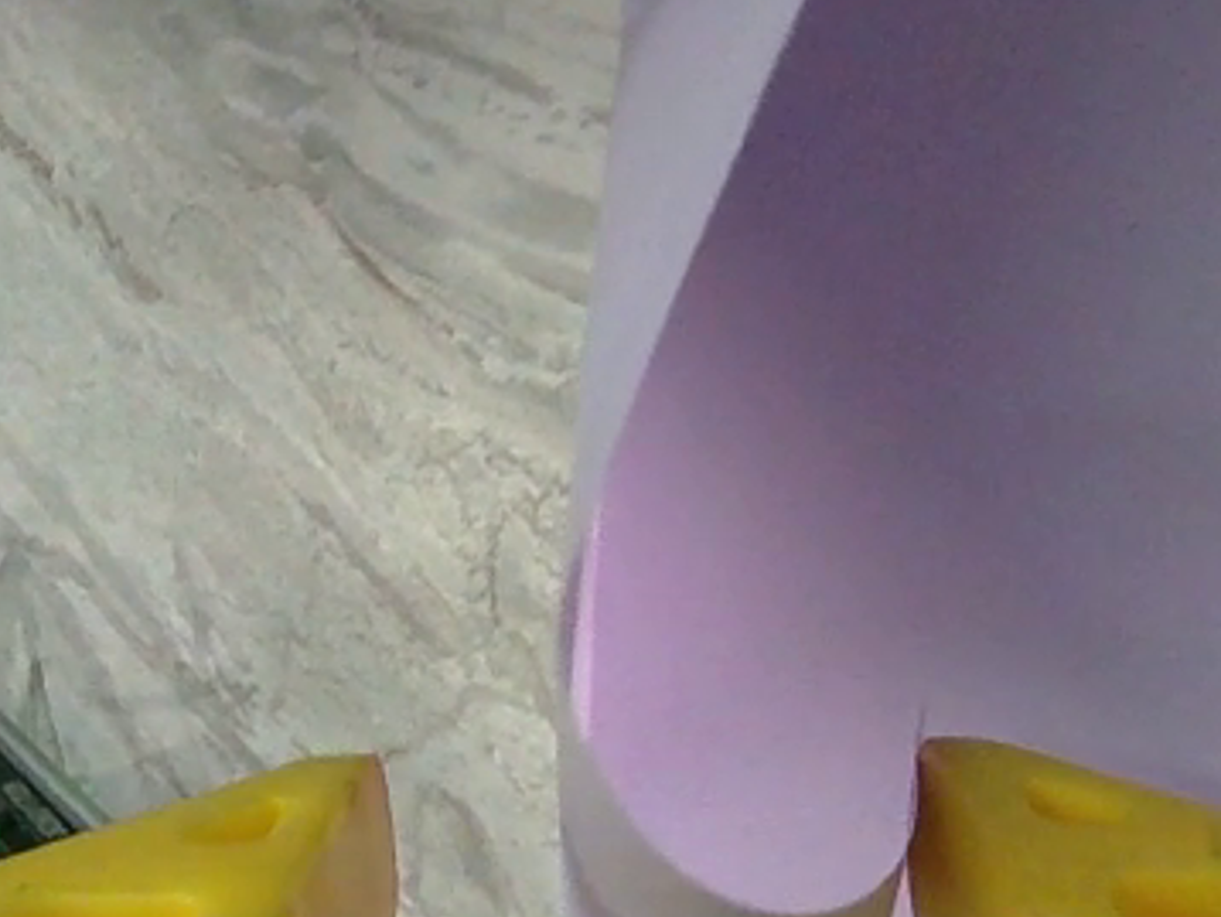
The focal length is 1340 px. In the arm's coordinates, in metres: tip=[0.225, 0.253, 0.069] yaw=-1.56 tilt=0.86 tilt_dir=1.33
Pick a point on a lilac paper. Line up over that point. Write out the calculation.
Lilac paper: pixel (1123, 400)
Where the gripper would land: (1069, 576)
Gap right in the picture ≈ 0.004 m
Gap up in the picture ≈ 0.019 m
Picture right, in the arm's axes = (cos(yaw), sin(yaw)) = (cos(-1.56), sin(-1.56)) = (0.011, -1.000)
Picture up, in the arm's axes = (-sin(yaw), cos(yaw)) = (1.000, 0.011)
Move = gap right × picture right + gap up × picture up = 0.004 × (0.011, -1.000) + 0.019 × (1.000, 0.011) = (0.019, -0.004) m
New position = tip + move = (0.225, 0.253) + (0.019, -0.004) = (0.244, 0.249) m
Distance to move = √(0.019² + (-0.004)²) = 0.019 m
Already lined up (within 0.02 m)? 0.019 < 0.02, so yes
